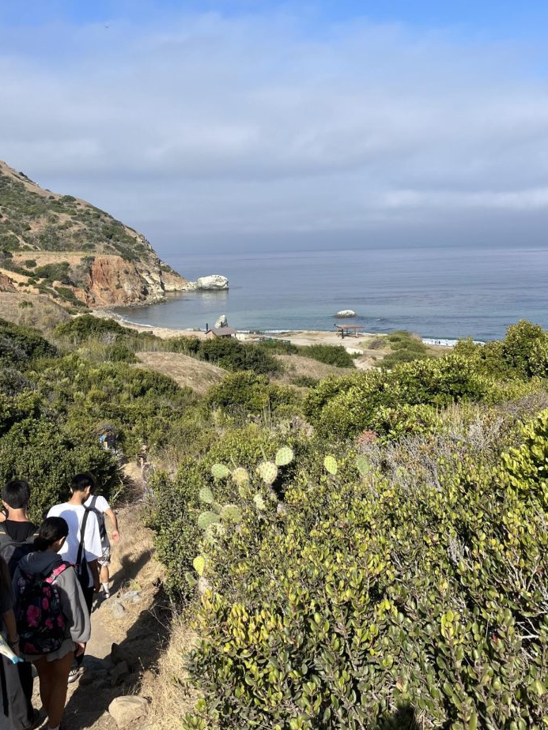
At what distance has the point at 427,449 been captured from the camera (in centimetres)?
605

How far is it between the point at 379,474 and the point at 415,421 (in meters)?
2.33

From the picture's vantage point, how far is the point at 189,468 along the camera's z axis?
299 inches

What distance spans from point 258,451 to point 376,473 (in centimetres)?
226

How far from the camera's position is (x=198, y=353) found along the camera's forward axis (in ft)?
93.8

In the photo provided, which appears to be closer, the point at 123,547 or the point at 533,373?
the point at 123,547

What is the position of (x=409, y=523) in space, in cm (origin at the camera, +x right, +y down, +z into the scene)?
(94, 110, 406)

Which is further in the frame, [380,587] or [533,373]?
[533,373]

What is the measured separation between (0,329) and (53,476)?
526 inches

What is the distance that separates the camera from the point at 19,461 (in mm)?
7800

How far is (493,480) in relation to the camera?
4630 millimetres

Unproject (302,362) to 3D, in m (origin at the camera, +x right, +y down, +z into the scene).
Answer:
(1.52, -0.17, 31.08)

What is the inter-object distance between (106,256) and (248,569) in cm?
6995

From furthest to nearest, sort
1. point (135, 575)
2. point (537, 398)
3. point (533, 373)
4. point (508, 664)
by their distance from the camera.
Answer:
1. point (533, 373)
2. point (537, 398)
3. point (135, 575)
4. point (508, 664)

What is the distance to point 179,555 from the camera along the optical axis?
6070 millimetres

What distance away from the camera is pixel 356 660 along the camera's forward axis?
292 cm

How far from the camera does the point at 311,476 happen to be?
19.5 feet

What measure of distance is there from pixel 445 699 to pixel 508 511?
148 centimetres

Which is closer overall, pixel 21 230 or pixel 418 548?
pixel 418 548

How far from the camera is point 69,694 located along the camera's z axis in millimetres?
4889

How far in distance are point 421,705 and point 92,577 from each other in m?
3.36

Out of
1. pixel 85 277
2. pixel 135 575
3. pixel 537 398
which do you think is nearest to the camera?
pixel 135 575

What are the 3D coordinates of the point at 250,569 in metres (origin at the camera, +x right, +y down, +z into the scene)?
(-0.17, 1.38, 3.93)
